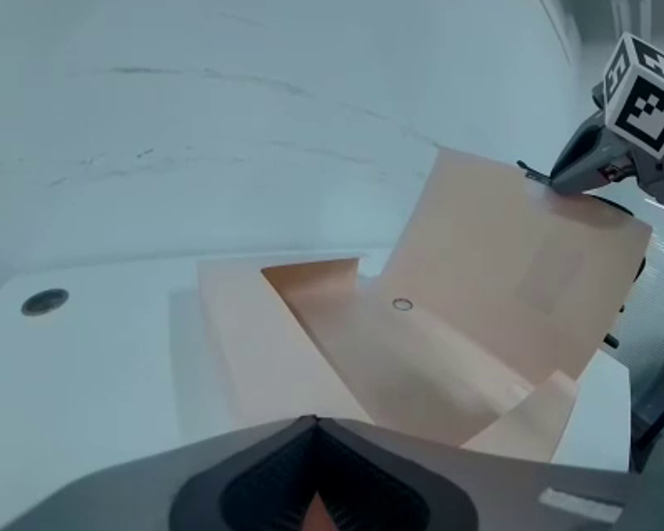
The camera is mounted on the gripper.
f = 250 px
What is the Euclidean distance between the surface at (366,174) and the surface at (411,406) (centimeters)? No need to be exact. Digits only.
50

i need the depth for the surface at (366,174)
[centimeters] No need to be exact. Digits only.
58

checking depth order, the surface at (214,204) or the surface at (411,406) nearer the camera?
surface at (411,406)

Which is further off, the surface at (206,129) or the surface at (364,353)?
surface at (206,129)

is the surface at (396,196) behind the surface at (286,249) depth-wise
Yes

